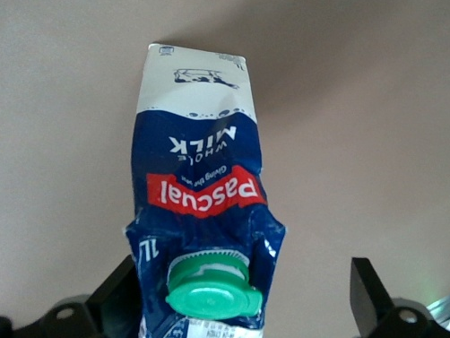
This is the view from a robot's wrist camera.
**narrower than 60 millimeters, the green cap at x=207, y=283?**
yes

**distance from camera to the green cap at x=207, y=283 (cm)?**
Looks like 11.8 centimeters.

